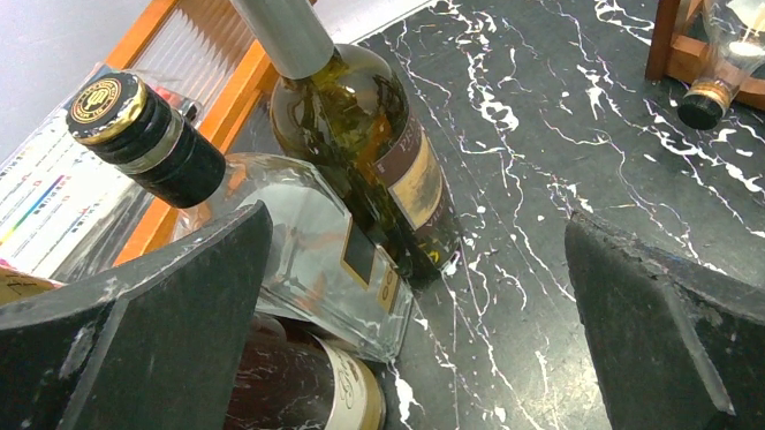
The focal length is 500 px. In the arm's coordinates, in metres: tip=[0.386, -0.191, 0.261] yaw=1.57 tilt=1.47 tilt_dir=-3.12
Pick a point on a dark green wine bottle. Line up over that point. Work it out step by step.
Dark green wine bottle: at (343, 121)
Where the gripper would land: (497, 374)
Gap right in the picture ≈ -0.048 m
Gap up in the picture ≈ 0.082 m
Picture right, in the arm's axes = (cos(yaw), sin(yaw)) = (cos(1.57), sin(1.57)) = (0.001, 1.000)
Picture up, in the arm's axes = (-sin(yaw), cos(yaw)) = (-1.000, 0.001)
Move = gap right × picture right + gap up × picture up = -0.048 × (0.001, 1.000) + 0.082 × (-1.000, 0.001) = (-0.082, -0.048) m
New position = tip + move = (0.386, -0.191) + (-0.082, -0.048) = (0.304, -0.239) m
Length of the move = √((-0.082)² + (-0.048)²) = 0.095 m
Lined up already (within 0.02 m)? 0.095 ≥ 0.02, so no
